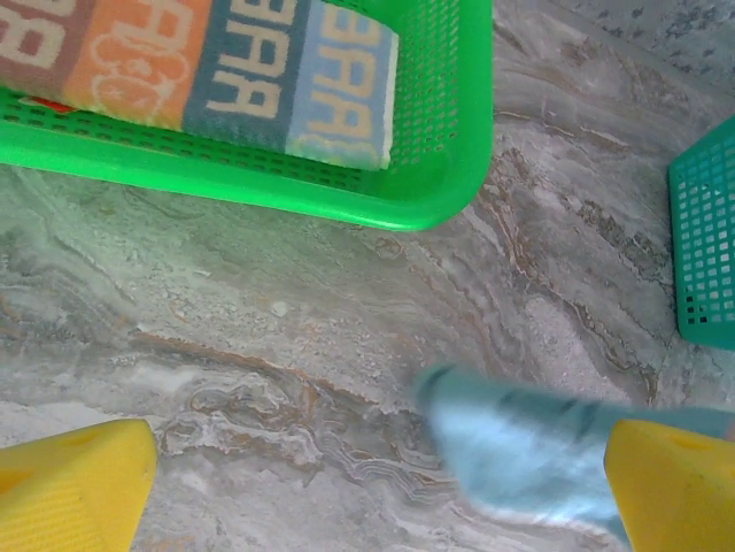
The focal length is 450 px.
Please report the distance between the lens and the hanging towel located at (517, 449). (Unit: centimetres)
~29.2 centimetres.

Which is closer to where the photo was taken from, the point at (74, 38) or the point at (512, 44)?
The point at (74, 38).

what depth is the point at (108, 460) at
(Unit: centimetres)
~8.0 centimetres.

So how much further back is the point at (561, 368) than the point at (620, 447), then (centimetres)?
~29.5 centimetres.

Guess how far the point at (507, 124) is from the lens. (Unit: centimetres)
~40.5 centimetres.

